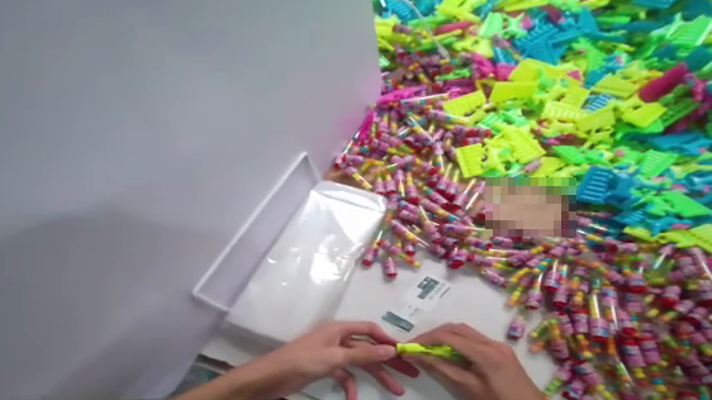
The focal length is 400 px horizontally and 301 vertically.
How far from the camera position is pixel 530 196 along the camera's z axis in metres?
0.491

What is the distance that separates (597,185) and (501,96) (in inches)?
7.79

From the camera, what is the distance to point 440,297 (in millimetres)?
419

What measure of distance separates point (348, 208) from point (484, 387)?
0.929 ft

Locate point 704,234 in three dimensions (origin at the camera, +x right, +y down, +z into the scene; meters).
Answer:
(0.362, 0.050, 0.426)

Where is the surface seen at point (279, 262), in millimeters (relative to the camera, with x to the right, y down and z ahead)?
(-84, 92, 425)

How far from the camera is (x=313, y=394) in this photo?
1.158 feet

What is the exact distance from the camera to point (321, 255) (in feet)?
1.420

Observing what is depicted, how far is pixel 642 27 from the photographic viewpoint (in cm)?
65.5

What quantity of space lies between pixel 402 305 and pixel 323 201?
186mm

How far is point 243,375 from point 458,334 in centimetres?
19.1

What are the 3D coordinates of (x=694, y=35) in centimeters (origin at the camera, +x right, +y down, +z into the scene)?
(42.1, -26.4, 57.6)

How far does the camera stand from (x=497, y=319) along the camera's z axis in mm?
395

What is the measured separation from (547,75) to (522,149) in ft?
0.498

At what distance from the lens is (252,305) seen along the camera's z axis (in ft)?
1.323

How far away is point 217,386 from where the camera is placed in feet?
0.882

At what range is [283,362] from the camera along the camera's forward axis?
299 mm
